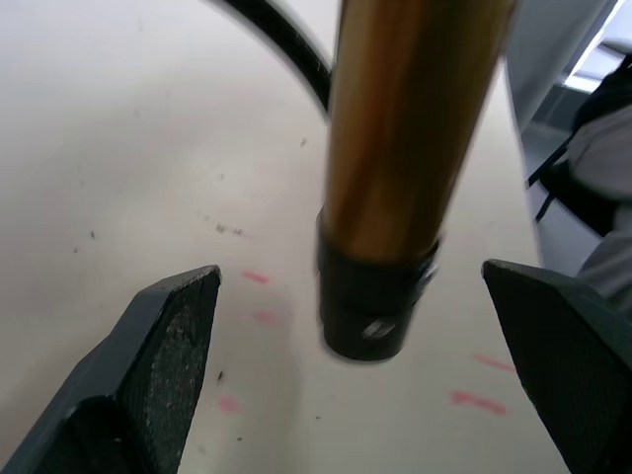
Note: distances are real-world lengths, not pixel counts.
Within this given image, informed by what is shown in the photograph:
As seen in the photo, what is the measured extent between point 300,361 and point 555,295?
8.9 cm

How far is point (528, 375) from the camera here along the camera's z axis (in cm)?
8.4

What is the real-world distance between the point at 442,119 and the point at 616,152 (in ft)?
3.217

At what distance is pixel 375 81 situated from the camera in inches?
2.52

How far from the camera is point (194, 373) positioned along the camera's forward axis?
3.26 inches

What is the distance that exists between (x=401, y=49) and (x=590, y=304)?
0.056 metres

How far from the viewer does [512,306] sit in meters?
0.090

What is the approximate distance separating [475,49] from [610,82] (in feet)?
3.456

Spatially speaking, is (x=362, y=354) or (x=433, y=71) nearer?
(x=433, y=71)

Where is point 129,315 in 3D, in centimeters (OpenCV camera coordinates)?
(-3.3, 1.4, 6.9)

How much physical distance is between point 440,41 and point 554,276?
0.174ft

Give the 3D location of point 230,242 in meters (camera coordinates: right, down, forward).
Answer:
(-0.040, 0.003, 0.181)

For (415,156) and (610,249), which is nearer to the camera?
(415,156)

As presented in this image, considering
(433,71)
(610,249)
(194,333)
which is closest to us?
(433,71)

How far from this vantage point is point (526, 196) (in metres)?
0.266

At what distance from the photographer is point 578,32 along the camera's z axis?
957 millimetres

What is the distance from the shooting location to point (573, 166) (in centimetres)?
88.7

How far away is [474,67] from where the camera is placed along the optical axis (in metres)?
0.062

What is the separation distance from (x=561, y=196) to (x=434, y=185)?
1.020 m

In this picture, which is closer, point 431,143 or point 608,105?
point 431,143

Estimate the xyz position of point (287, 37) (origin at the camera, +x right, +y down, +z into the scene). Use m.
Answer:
(-0.006, -0.046, 0.089)

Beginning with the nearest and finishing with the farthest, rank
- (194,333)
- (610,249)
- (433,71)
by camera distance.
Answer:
(433,71) < (194,333) < (610,249)

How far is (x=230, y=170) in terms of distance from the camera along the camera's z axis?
8.70 inches
